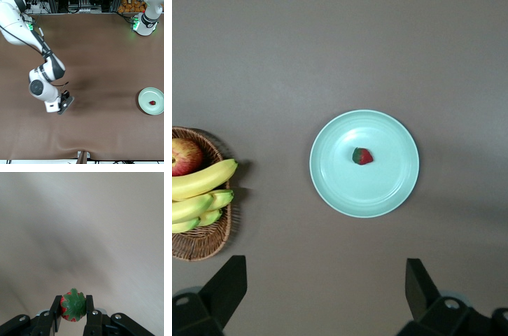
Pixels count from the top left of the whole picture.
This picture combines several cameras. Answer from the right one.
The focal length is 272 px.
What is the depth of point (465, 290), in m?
0.54
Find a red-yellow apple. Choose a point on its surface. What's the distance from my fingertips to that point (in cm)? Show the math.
Where the fingertips would meet: pixel (326, 273), depth ≈ 16.4 cm
Red-yellow apple: pixel (179, 155), depth ≈ 48.5 cm
Ahead = object depth − fingertip depth = 48.5 − 16.4 = 32.1 cm
Right of the fingertips ≈ -28.5 cm
Down from the fingertips ≈ -9.0 cm
Straight-line distance = √(ahead² + right² + down²) = √(32.1² + (-28.5)² + (-9.0)²) = 43.9 cm
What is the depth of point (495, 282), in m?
0.52
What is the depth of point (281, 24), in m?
0.49
